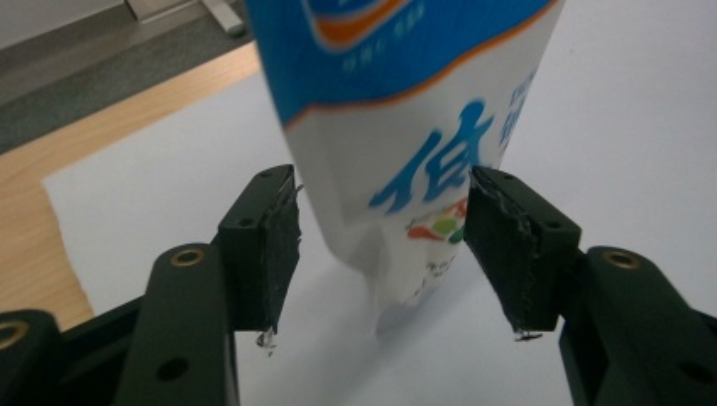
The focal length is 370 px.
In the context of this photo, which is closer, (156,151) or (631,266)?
(631,266)

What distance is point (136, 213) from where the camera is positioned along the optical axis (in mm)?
214

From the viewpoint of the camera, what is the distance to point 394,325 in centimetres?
18.2

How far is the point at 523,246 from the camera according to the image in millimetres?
82

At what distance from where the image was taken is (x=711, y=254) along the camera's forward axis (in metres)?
0.20

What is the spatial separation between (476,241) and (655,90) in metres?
0.25

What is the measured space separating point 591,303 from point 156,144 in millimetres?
252

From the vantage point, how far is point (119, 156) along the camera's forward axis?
234mm

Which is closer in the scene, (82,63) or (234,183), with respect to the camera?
(234,183)

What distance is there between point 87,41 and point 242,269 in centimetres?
163.1

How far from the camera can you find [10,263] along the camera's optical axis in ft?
0.68

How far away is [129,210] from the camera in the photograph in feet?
0.70

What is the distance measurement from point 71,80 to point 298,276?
1457 mm

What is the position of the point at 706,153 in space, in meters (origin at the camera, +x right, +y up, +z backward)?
(0.221, 0.032, -0.232)

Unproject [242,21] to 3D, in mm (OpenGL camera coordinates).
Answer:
(-428, 670, -1346)

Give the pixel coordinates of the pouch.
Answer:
(406, 136)

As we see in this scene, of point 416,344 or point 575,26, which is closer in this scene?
point 416,344

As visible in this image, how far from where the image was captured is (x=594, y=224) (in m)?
0.21
